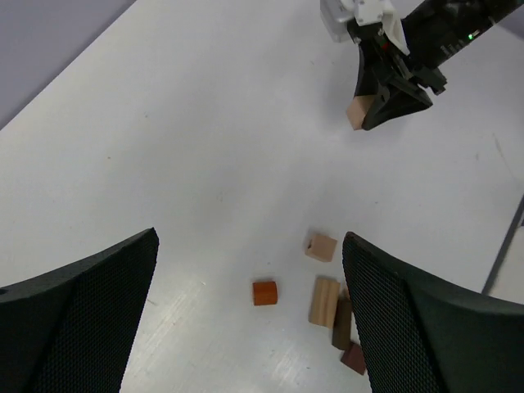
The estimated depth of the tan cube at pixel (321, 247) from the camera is 42 centimetres.
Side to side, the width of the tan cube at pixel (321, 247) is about 3 centimetres.
